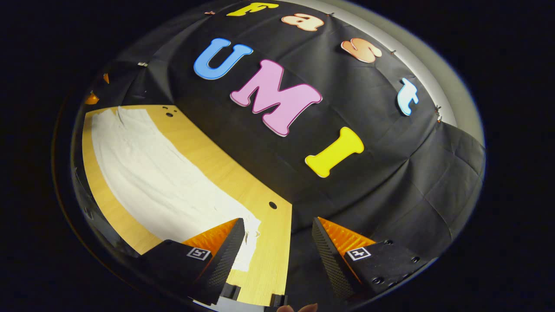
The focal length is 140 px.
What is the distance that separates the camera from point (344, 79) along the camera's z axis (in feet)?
1.643

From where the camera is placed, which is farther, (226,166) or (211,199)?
(226,166)

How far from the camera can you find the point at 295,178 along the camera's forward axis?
791 mm

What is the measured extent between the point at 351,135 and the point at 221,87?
741mm

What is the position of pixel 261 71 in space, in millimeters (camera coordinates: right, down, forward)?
(-81, -487, 547)

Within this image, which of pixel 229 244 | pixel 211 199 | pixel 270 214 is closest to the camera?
pixel 229 244

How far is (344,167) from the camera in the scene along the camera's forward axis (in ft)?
2.258

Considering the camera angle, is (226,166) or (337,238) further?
(226,166)

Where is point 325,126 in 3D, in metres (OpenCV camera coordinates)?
(0.226, -0.180, 0.615)

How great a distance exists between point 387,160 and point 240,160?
0.884 metres

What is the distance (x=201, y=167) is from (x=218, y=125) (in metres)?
0.320

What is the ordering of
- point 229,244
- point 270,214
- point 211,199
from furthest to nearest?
1. point 270,214
2. point 211,199
3. point 229,244

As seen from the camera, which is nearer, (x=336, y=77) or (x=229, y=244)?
(x=229, y=244)

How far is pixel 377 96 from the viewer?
49.7 cm

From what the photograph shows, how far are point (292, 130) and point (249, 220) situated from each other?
19.90 inches

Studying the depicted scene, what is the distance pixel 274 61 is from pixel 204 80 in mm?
437

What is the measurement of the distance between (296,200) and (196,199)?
2.071ft

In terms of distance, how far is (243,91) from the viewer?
2.003 feet

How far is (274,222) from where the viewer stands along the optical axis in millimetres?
618

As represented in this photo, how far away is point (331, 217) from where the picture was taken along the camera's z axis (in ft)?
2.896

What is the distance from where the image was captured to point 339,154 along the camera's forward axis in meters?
0.655

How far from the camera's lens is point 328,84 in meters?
0.529

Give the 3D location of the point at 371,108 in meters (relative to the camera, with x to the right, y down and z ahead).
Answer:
(0.462, -0.284, 0.530)
